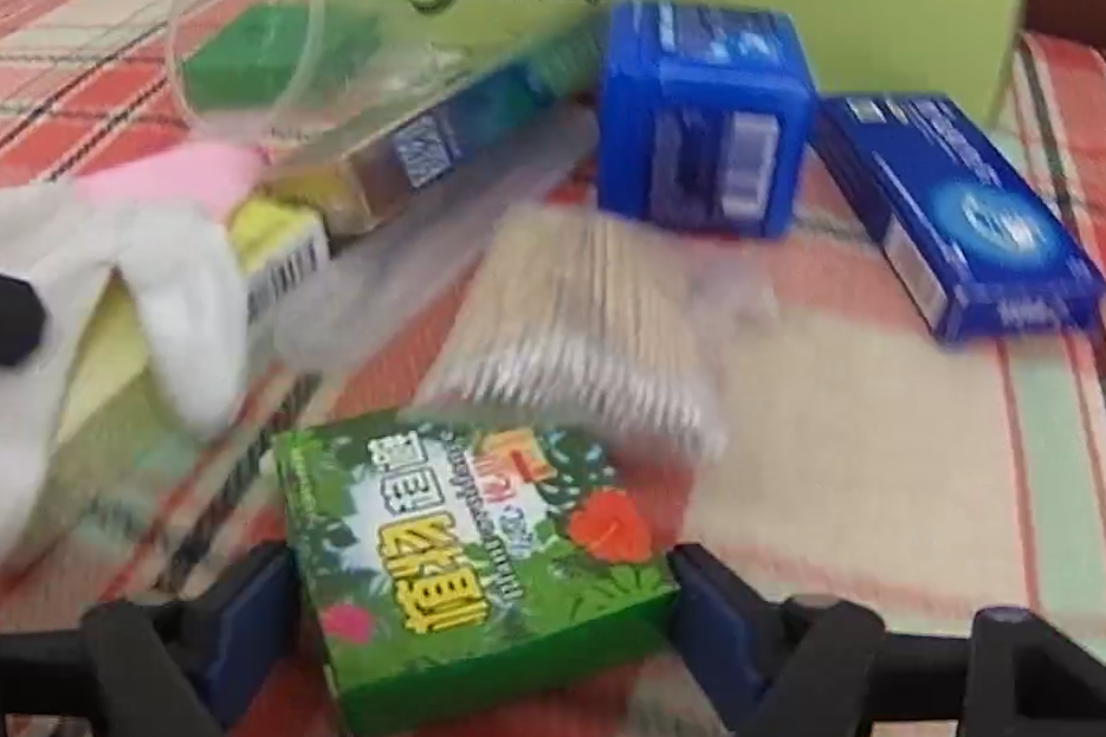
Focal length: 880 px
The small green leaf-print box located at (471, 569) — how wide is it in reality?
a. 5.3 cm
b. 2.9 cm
a
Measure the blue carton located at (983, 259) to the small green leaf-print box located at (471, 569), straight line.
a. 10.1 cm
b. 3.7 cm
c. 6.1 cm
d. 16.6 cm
d
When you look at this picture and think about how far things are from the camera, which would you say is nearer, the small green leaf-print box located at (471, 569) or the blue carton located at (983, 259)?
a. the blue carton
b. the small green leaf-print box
b
